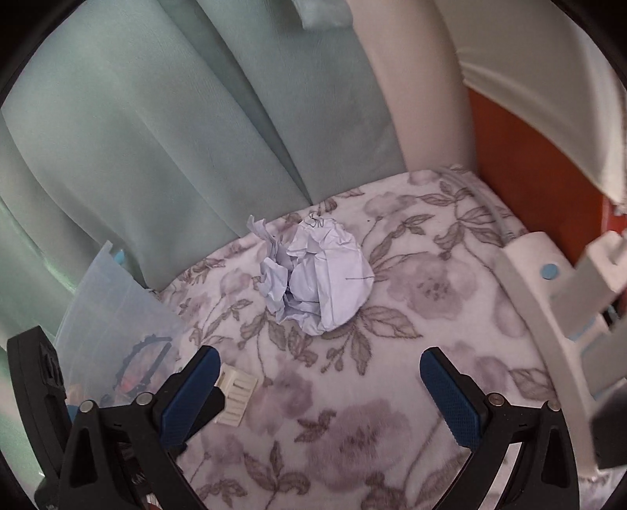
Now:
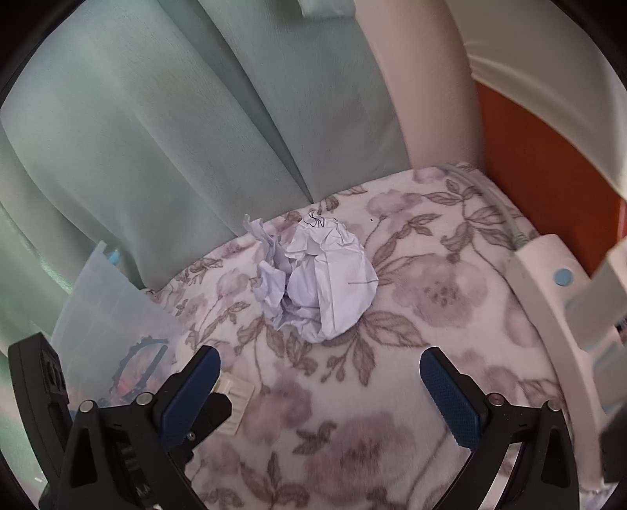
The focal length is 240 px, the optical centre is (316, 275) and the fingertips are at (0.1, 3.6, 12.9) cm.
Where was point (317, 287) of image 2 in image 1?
[316, 282]
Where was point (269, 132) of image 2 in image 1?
[270, 136]
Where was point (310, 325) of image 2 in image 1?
[311, 318]
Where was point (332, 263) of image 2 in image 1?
[330, 260]
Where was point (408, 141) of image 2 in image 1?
[404, 145]
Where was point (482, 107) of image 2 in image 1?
[473, 112]
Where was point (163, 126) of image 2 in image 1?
[167, 129]
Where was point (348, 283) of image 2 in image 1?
[346, 279]
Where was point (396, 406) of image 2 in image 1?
[392, 394]
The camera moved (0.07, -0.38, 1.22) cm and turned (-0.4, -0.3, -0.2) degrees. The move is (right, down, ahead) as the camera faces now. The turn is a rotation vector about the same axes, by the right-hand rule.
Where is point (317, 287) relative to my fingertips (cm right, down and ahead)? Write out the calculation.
Same point in image 1: (316, 282)
Lens distortion: small
Without the rotation = (316, 282) rotated by (0.4, 0.3, 0.2) degrees = (317, 280)
Parallax in y = 280 - 287 = -7 px, too small to triangulate
Estimated depth: about 15.9 cm
Right of the camera = (x - centre x) * depth / focal length = (317 - 316) * 15.9 / 240 = 0.1 cm
Down from the camera = (y - centre y) * depth / focal length = (287 - 275) * 15.9 / 240 = 0.8 cm
From the fingertips = (right, down, depth) - fingertips = (0.1, 0.8, 15.9) - (0.1, 3.6, 12.9) = (0.0, -2.8, 3.0) cm
Between the fingers? no
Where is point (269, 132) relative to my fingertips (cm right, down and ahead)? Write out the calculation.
Same point in image 1: (270, 136)
Lens distortion: too large to triangulate
Estimated depth: about 20.2 cm
Right of the camera: about -4.6 cm
Down from the camera: about -14.0 cm
From the fingertips = (right, down, depth) - fingertips = (-4.6, -14.0, 20.2) - (0.1, 3.6, 12.9) = (-4.7, -17.6, 7.3) cm
Between the fingers? no
